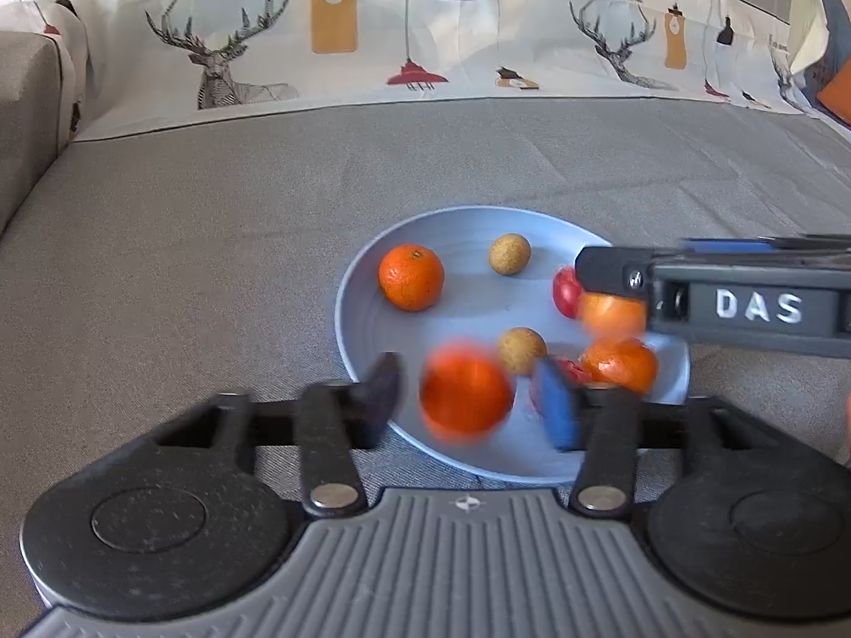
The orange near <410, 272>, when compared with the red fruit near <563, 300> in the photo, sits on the left.
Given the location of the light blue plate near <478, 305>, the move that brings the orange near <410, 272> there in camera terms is 3.8 centimetres right, 2.1 centimetres down and 2.5 centimetres forward.
